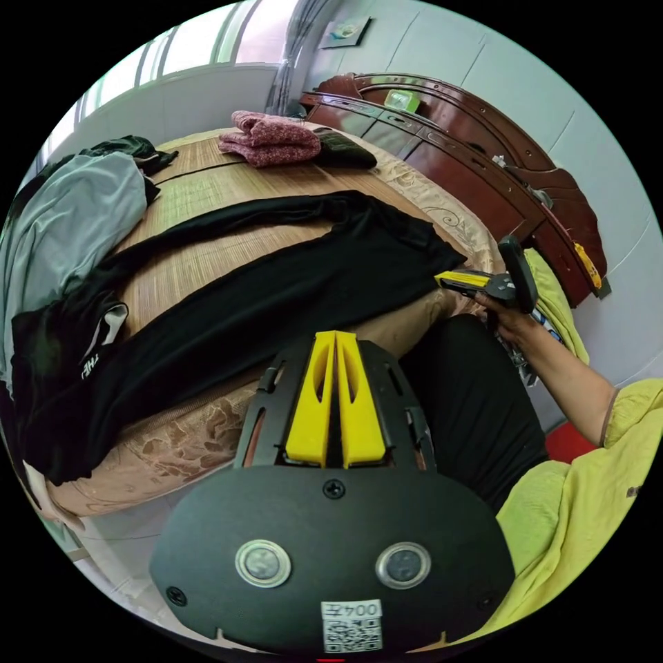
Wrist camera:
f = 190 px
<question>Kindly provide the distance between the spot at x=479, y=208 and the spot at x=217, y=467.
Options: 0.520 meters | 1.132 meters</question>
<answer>1.132 meters</answer>
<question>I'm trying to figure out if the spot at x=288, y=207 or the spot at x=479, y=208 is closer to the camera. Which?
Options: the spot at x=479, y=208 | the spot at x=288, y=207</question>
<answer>the spot at x=288, y=207</answer>
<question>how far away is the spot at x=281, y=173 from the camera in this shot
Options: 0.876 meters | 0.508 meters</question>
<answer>0.508 meters</answer>
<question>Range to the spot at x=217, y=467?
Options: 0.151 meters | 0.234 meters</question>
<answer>0.234 meters</answer>
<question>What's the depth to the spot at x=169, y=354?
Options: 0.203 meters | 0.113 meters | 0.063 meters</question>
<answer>0.203 meters</answer>
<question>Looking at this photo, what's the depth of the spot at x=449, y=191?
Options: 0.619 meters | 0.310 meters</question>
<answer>0.619 meters</answer>
